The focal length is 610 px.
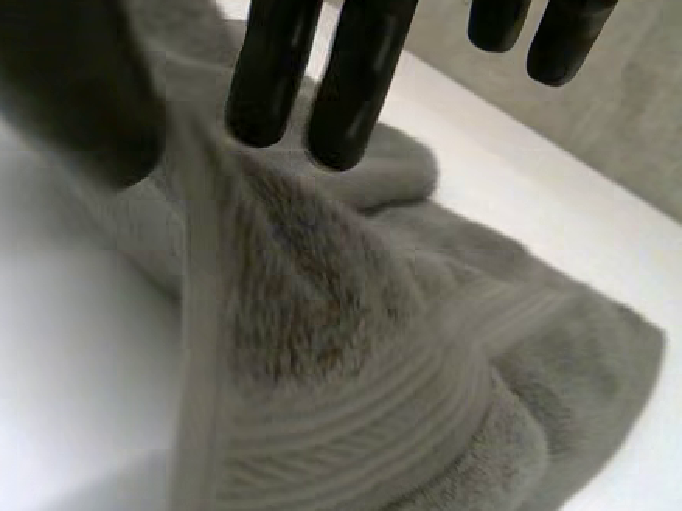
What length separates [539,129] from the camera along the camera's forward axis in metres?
0.77

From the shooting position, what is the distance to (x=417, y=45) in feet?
2.82

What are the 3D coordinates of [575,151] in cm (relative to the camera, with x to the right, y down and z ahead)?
(28.1, -12.6, 74.2)

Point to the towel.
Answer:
(330, 365)

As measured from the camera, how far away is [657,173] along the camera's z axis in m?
0.69

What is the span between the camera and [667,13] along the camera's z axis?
65.0 cm

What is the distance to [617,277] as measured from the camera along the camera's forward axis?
54.5 centimetres

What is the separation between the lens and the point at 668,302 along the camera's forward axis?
541 millimetres

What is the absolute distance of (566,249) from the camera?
1.809ft

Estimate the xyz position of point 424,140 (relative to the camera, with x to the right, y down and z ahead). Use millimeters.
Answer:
(86, -118, 628)

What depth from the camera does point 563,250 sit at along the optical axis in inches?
21.55
